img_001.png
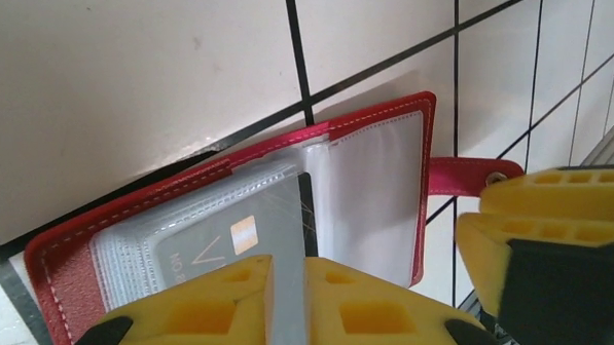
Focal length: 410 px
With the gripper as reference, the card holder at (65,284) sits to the left.
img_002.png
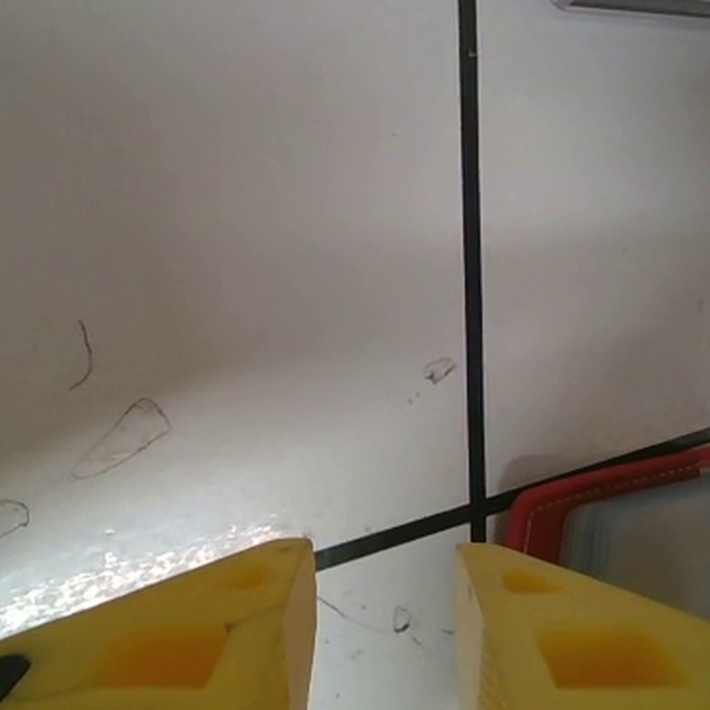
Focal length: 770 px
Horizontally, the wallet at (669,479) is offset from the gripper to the right.
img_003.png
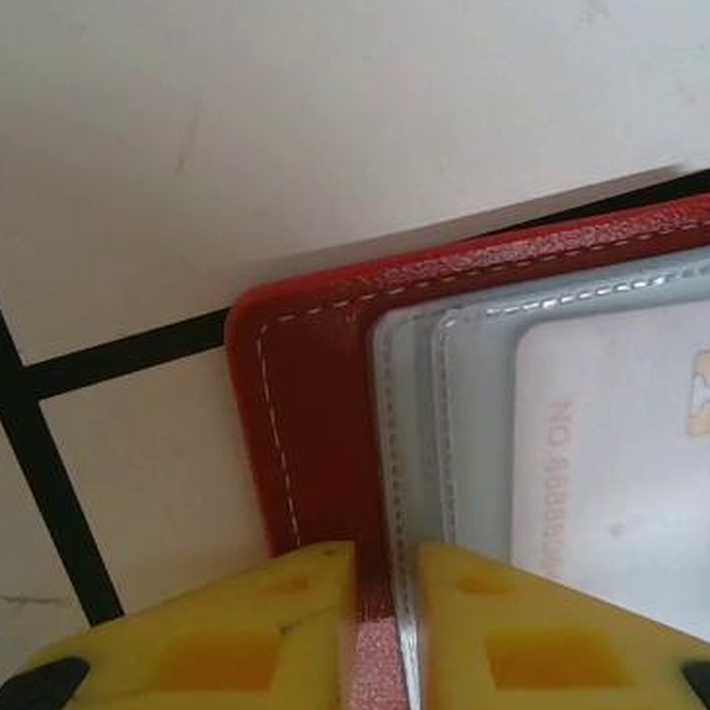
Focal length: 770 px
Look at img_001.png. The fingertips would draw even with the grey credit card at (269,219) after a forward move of 3 cm.
